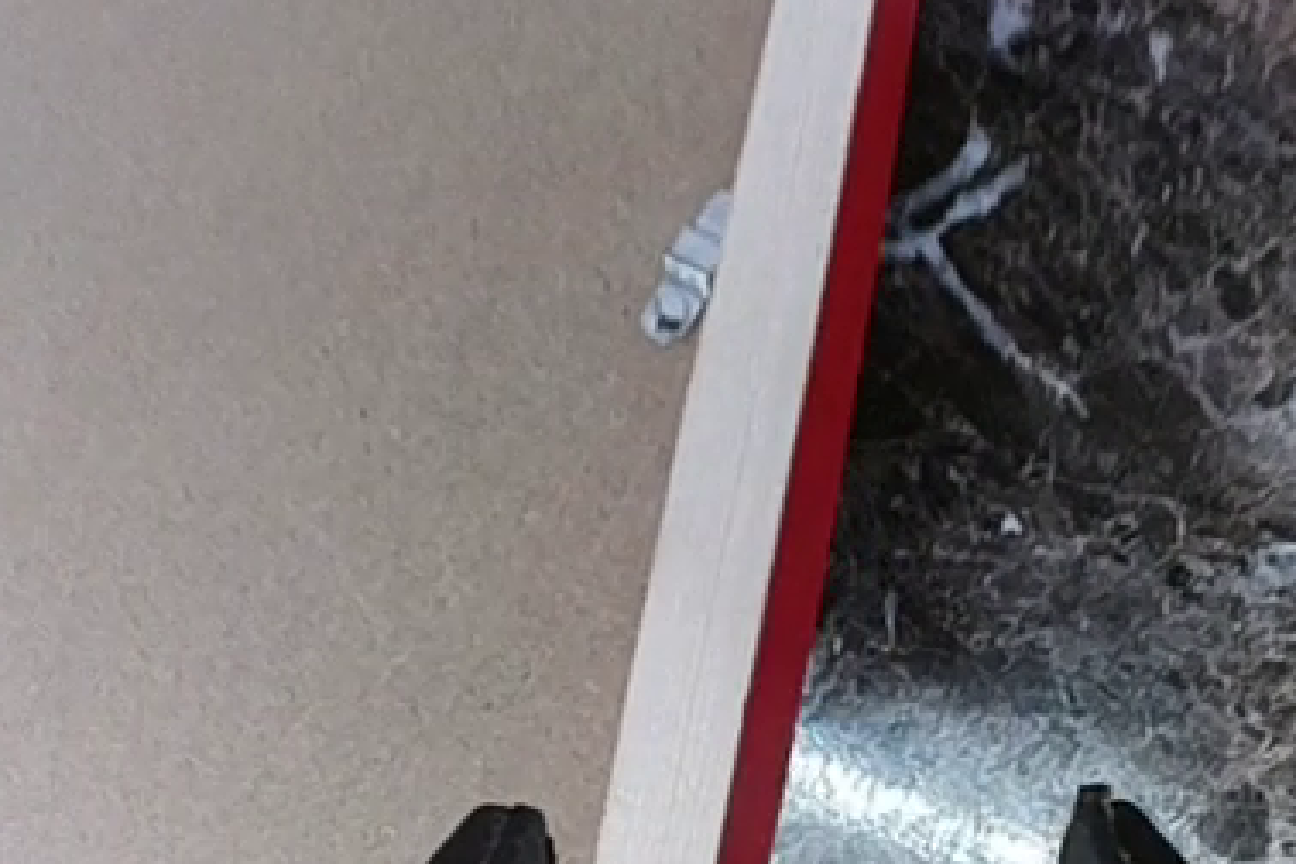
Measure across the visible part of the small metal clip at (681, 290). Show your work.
True size ≈ 2.4 cm
Endpoints: (663, 343), (714, 197)
Apparent size = √((714 - 663)² + (343 - 197)²) = 155 px
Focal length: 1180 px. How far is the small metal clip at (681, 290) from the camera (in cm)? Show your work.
Depth = focal length × true size / apparent size = 1180 × 2.4 / 155 = 18.3 cm
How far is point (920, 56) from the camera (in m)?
0.233
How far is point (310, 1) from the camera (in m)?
0.228
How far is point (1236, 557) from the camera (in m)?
0.209
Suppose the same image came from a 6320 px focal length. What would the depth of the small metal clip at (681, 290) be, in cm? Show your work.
Depth = focal length × true size / apparent size = 6320 × 2.4 / 155 = 97.9 cm
